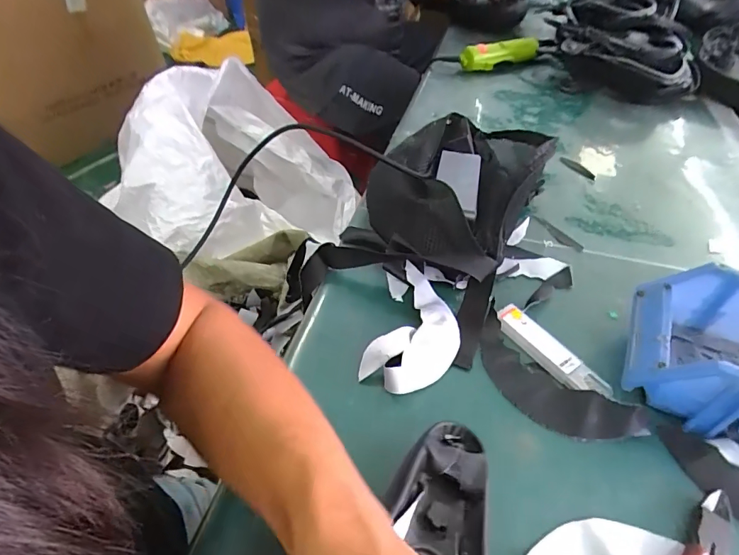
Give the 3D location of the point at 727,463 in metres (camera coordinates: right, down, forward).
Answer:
(0.252, 0.130, 0.307)

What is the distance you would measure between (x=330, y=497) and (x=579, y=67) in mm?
891

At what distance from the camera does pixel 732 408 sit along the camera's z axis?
0.304 meters

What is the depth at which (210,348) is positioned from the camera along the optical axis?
0.254 meters

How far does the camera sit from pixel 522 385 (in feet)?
1.179

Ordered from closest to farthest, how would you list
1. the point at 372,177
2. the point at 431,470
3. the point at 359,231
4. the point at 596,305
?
the point at 431,470
the point at 596,305
the point at 359,231
the point at 372,177

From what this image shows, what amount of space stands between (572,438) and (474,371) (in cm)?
8.7

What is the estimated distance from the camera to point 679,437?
326mm

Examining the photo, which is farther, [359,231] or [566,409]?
[359,231]

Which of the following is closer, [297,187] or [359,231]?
[359,231]

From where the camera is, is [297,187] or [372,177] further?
[297,187]

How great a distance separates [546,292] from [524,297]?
0.030 metres

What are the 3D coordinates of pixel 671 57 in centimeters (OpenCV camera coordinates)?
(55.0, -40.1, 79.4)

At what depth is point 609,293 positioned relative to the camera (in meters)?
0.440

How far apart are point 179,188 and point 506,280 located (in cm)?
83.3

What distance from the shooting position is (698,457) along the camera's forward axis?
1.026ft

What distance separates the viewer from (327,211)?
47.80 inches

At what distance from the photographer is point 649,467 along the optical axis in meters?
0.316

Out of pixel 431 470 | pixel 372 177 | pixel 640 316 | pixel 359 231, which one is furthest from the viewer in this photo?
pixel 372 177

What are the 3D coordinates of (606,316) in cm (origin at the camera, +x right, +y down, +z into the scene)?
(23.0, 3.8, 42.3)

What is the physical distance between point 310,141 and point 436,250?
38.26 inches

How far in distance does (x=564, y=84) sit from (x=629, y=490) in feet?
2.505

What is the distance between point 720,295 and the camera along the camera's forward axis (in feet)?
1.223
